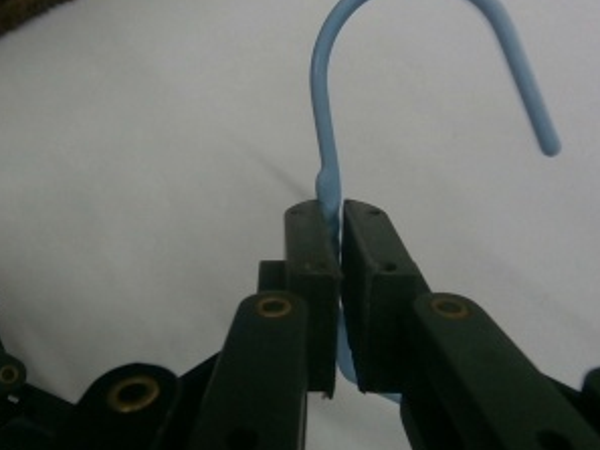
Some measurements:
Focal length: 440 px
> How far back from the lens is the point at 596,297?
approximately 18.0 cm
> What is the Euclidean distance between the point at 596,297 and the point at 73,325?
approximately 21.2 cm
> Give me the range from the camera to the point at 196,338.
approximately 17.2 cm
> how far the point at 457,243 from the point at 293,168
approximately 7.8 cm
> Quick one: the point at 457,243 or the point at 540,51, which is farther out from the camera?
the point at 540,51
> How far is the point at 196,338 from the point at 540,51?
approximately 22.0 cm
